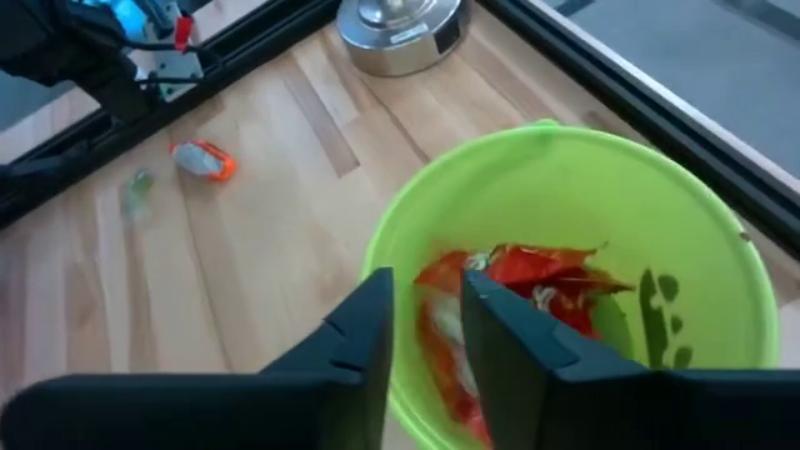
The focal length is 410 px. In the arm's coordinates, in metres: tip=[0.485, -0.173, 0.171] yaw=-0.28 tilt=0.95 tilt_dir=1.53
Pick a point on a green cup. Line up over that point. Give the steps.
Green cup: pixel (569, 250)
Spot straight below the gripper: (499, 392)
Gap right in the picture ~ 0.050 m
Gap up in the picture ~ 0.060 m
Picture right, in the arm's axes = (cos(yaw), sin(yaw)) = (cos(-0.28), sin(-0.28)) = (0.961, -0.276)
Picture up, in the arm's axes = (-sin(yaw), cos(yaw)) = (0.276, 0.961)
Move = gap right * picture right + gap up * picture up = 0.050 * (0.961, -0.276) + 0.060 * (0.276, 0.961) = (0.065, 0.044) m
Target = tip + move = (0.485, -0.173) + (0.065, 0.044) = (0.550, -0.129) m
Distance to move = sqrt(0.065**2 + 0.044**2) = 0.078 m
Lined up before moving (within 0.02 m)? 0.078 >= 0.02, so no
